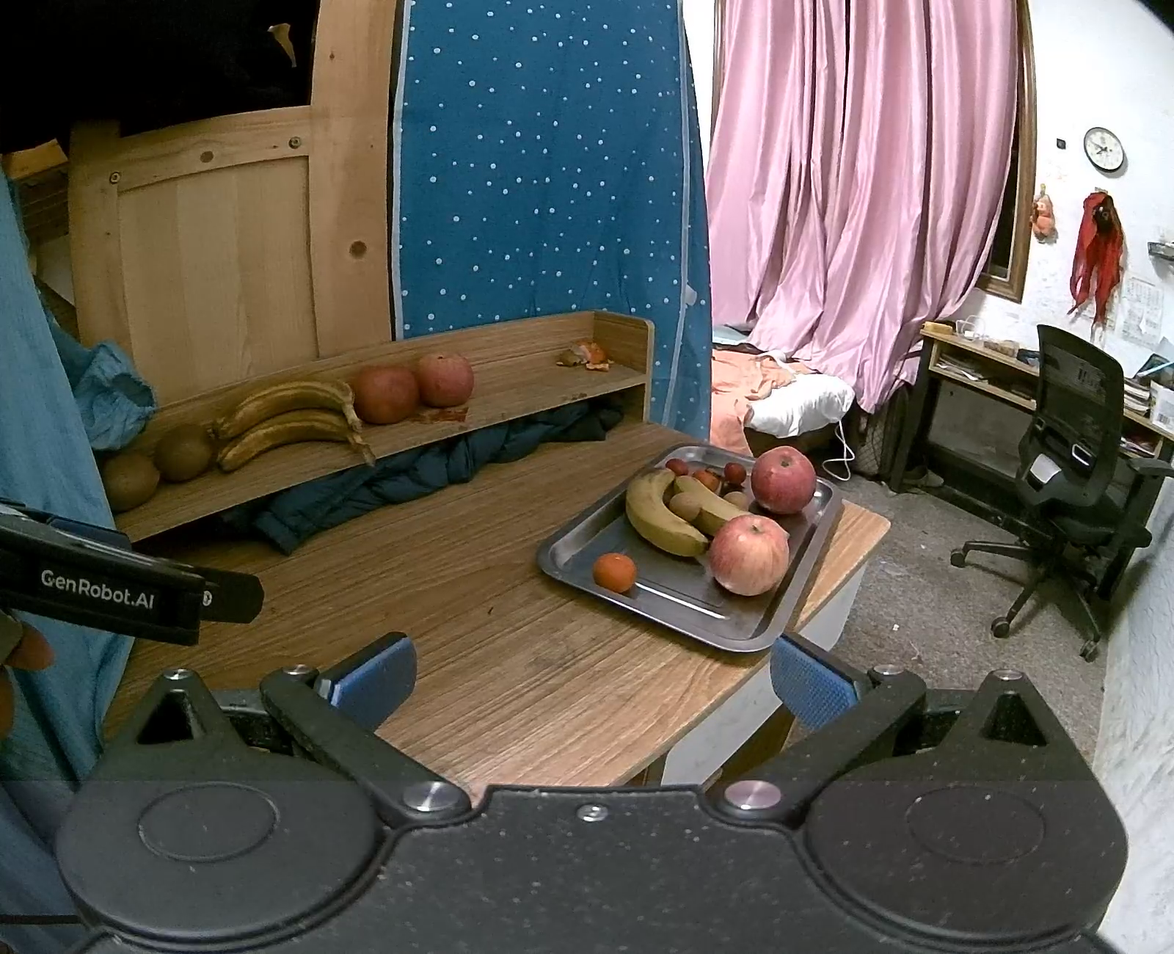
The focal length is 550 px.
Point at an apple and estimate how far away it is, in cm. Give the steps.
Pixel: (748, 551)
Edge pixels: (723, 586), (778, 524)
Apparent size = √((778 − 723)² + (586 − 524)²) = 83 px
Physical size ≈ 6.4 cm
Depth = focal length × physical size / apparent size = 550 × 6.4 / 83 = 42.4 cm
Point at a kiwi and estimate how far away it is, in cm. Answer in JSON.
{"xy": [185, 452], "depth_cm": 39.8}
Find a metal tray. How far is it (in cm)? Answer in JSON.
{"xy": [674, 591], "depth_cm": 42.6}
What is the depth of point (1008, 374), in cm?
168.6
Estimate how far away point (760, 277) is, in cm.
243.4
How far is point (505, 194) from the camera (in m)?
0.568
